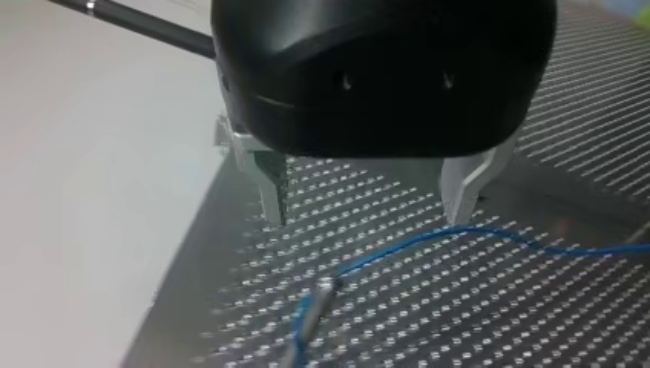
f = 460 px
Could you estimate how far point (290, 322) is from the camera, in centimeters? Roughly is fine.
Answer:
It's 38 cm away.
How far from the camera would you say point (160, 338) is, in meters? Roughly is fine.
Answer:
Looks like 0.35 m.
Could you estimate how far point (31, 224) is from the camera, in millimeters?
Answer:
379 mm.
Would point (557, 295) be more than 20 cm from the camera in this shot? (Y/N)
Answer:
Y
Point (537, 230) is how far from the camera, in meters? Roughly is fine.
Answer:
Depth: 0.54 m.
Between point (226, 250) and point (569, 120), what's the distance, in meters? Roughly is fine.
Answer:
Around 0.58 m, point to point.
